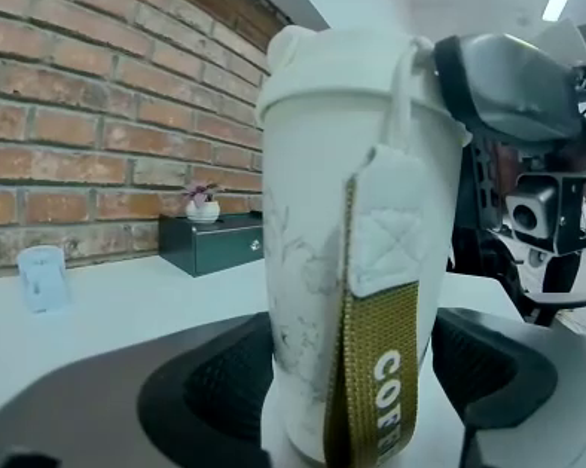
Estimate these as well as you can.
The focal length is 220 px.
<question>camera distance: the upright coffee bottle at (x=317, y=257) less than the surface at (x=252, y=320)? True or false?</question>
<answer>True</answer>
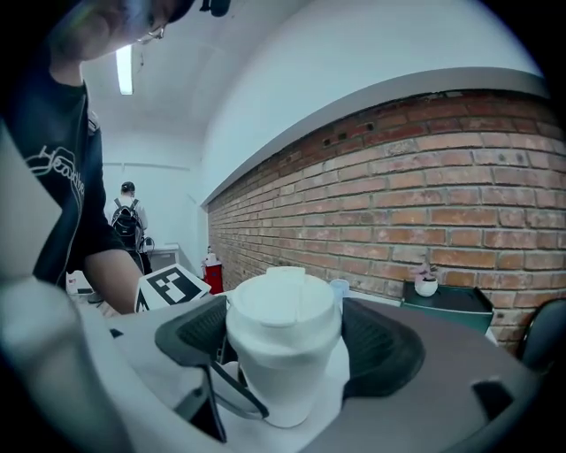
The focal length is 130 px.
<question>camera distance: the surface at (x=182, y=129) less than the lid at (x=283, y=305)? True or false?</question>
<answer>False</answer>
